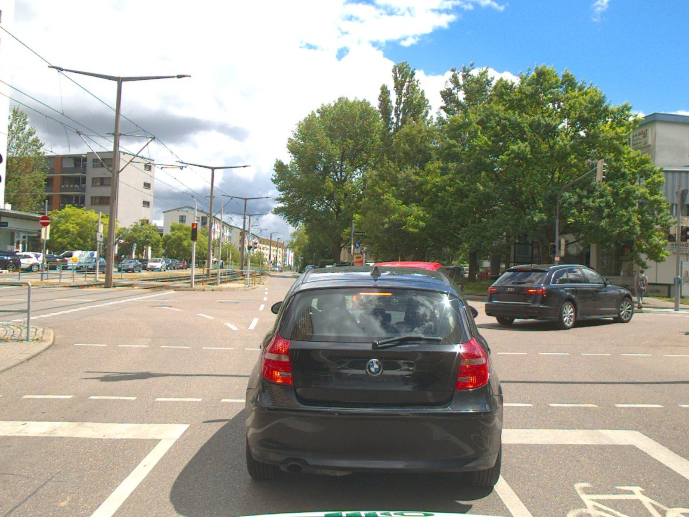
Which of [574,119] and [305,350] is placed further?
[574,119]

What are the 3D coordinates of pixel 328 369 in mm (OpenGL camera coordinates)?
(-95, -642, -4202)

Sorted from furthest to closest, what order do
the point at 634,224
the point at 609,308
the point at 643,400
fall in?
the point at 634,224
the point at 609,308
the point at 643,400

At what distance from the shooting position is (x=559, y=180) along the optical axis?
39.9 meters

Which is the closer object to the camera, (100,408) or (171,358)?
(100,408)

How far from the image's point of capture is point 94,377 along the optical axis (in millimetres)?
8557

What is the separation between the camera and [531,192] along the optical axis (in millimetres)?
36246

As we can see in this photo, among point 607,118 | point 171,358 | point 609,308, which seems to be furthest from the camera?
point 607,118

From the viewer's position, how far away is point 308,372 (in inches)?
167

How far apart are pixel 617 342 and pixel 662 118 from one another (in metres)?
33.8

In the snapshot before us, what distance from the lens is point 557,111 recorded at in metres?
42.6

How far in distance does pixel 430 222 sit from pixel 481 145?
223 inches

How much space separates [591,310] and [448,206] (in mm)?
26550

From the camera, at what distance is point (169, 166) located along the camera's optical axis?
33.5m

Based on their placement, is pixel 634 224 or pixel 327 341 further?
pixel 634 224

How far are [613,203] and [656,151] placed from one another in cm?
801

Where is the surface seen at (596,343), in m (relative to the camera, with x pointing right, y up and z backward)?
(4.69, -1.50, -12.97)

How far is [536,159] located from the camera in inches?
1509

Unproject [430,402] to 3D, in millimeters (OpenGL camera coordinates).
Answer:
(490, -779, -3948)

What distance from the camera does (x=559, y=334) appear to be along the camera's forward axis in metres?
14.7

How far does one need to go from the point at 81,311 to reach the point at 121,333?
20.8ft

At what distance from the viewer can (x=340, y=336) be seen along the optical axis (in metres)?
4.35

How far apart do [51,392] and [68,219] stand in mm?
69370
